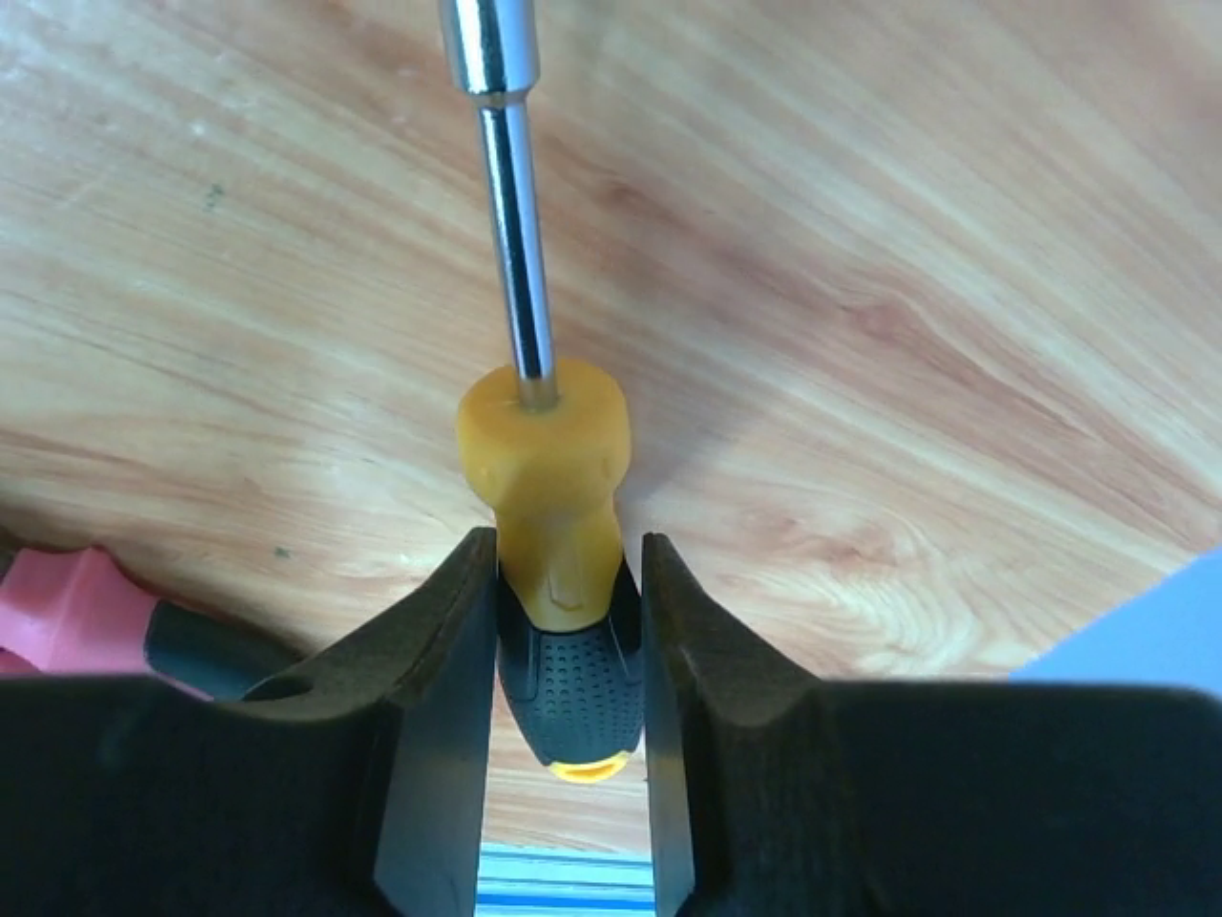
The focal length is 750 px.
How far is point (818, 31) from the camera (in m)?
0.100
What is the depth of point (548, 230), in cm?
11.6
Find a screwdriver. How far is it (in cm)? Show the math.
Pixel: (545, 440)
Edge pixels: (466, 394), (616, 385)
Span in pixels = sqrt((616 - 466)^2 + (394 - 385)^2) = 150 px
True span: about 2.2 cm
Distance = focal length * true span / span in pixels = 750 * 2.2 / 150 = 11.0 cm
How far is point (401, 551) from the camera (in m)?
0.164
